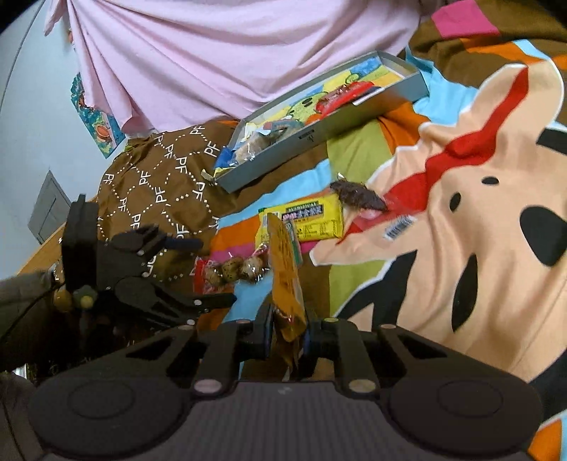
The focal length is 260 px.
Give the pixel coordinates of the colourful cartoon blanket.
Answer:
[460,230]

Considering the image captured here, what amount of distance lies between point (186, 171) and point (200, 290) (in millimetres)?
234

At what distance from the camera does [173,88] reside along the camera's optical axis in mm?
532

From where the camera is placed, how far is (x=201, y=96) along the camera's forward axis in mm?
528

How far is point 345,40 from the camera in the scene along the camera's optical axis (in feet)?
1.362

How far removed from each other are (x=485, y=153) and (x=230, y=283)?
29.1cm

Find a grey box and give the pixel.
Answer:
(319,136)

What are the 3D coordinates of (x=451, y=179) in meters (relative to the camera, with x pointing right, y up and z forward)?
(0.131, 0.053, 0.173)

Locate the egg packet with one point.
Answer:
[233,269]

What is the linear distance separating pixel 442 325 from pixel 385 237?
10.4 cm

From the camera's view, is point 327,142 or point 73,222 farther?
point 327,142

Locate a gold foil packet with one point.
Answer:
[285, 262]

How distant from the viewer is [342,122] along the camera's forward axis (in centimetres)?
30.8

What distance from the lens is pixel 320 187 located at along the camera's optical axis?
30.5 cm

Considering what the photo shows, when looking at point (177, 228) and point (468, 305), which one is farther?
point (177, 228)

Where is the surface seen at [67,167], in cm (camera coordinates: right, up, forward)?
(-100.8, 36.5, 85.9)

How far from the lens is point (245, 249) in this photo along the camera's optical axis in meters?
0.315

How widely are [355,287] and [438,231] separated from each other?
0.244 feet

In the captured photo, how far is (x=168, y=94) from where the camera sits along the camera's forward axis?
0.548m

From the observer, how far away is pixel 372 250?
0.213 metres

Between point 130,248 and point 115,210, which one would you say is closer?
point 130,248
